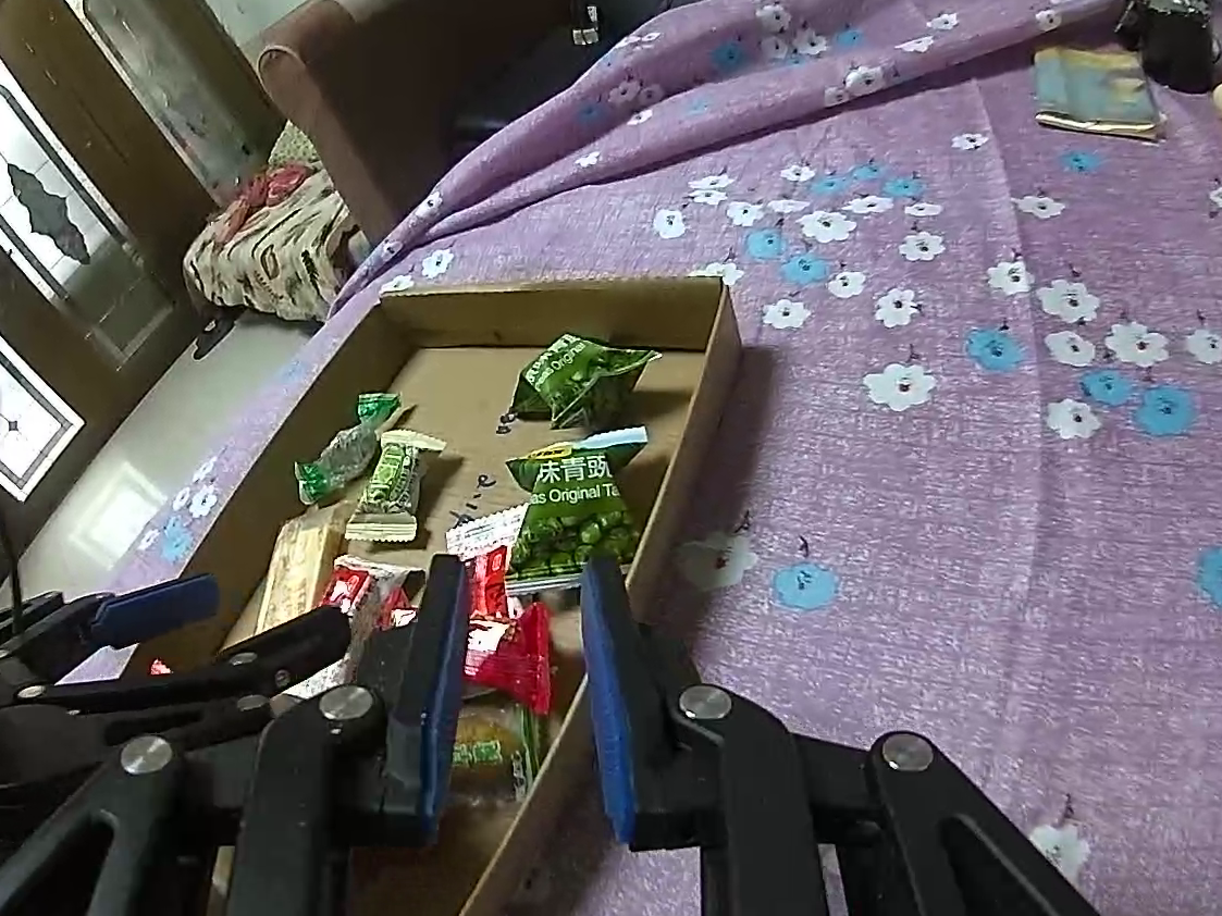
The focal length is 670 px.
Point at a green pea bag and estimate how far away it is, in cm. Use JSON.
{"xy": [576, 384], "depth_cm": 25.9}
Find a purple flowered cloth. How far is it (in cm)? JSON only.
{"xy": [1053, 492], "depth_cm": 16.2}
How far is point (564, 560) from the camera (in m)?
0.216
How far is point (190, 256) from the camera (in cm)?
238.3
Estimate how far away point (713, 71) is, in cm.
43.4
